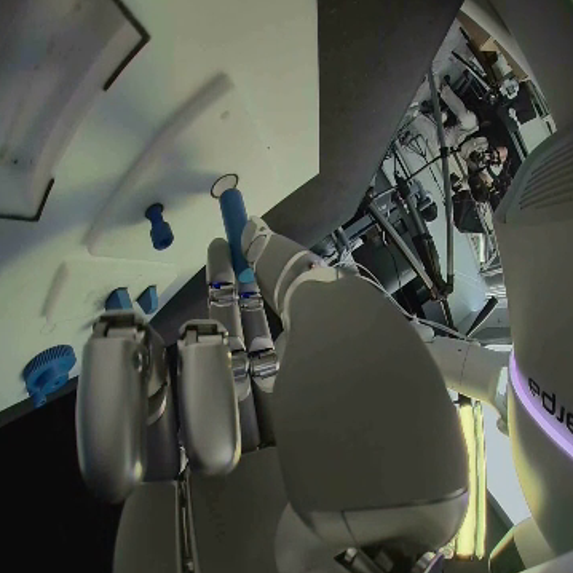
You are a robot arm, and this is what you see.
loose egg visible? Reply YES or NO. NO.
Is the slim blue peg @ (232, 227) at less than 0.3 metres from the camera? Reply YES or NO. YES.
